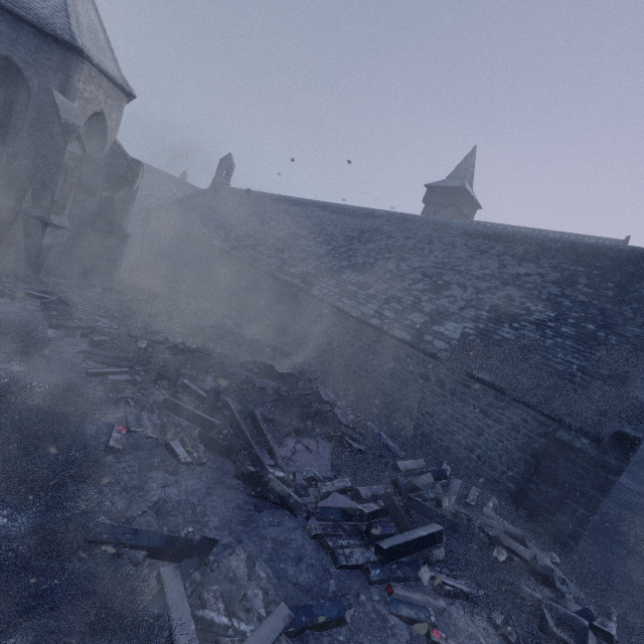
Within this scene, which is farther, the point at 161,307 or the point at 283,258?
the point at 283,258

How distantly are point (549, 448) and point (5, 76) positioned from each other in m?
18.2

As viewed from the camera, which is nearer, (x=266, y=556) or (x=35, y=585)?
(x=35, y=585)

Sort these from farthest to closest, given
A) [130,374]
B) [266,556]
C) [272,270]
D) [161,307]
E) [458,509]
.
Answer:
[272,270] > [161,307] > [130,374] > [458,509] > [266,556]

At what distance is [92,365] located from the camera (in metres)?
7.54

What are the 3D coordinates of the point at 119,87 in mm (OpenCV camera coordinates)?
(-7512, -8705, 11930)

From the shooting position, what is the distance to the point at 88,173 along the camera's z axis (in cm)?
1246

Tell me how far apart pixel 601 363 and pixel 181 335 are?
11.8m

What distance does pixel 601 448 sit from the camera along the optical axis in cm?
700

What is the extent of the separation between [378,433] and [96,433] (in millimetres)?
7058

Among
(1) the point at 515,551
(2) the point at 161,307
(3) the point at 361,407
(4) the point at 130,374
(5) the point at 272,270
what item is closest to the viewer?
(1) the point at 515,551

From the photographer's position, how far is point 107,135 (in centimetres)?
1234

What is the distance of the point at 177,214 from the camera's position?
3325cm

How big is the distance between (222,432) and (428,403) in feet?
21.5

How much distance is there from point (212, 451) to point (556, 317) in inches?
422

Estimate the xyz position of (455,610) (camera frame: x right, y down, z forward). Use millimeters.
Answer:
(1999, 4323, 4828)

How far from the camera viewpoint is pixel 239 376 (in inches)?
357

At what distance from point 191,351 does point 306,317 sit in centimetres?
680

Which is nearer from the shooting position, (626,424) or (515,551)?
(515,551)

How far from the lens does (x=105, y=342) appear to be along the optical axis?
8727mm

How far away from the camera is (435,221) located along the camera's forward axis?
59.7 ft

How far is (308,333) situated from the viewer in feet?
48.5

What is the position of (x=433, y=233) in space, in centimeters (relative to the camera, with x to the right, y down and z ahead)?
(588, -466, 1703)
